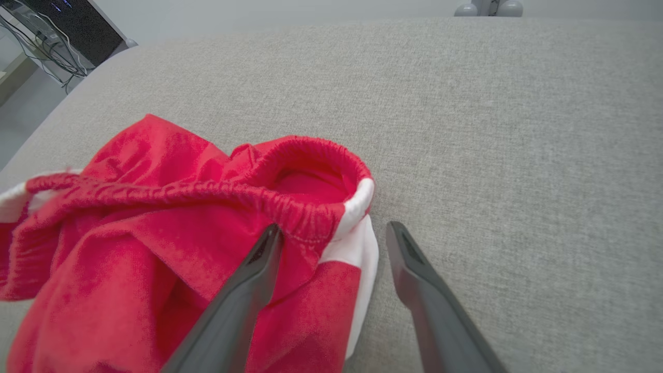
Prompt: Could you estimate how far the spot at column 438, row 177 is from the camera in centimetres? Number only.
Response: 14.7

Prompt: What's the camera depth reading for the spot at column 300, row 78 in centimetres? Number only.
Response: 22.7

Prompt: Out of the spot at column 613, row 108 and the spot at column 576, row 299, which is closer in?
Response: spot at column 576, row 299

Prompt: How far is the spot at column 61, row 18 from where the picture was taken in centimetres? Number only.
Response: 110.1

